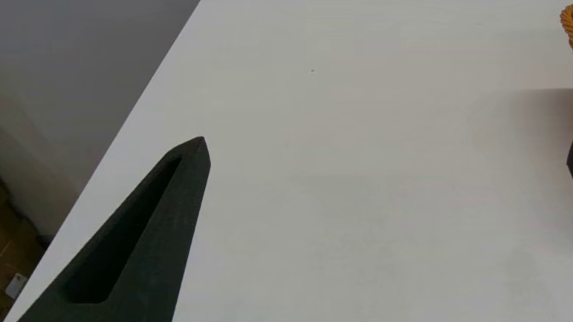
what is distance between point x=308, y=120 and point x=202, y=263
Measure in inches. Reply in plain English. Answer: The distance of point x=308, y=120 from point x=202, y=263 is about 6.8 inches.
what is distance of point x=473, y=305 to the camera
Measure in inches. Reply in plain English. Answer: The camera sees point x=473, y=305 at a depth of 11.5 inches.
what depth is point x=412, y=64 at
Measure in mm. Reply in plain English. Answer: The estimated depth of point x=412, y=64 from the camera is 507 millimetres.
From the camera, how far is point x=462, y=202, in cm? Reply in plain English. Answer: Point x=462, y=202 is at a depth of 35.7 centimetres.
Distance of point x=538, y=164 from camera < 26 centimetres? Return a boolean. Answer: false
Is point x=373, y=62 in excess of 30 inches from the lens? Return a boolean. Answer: false
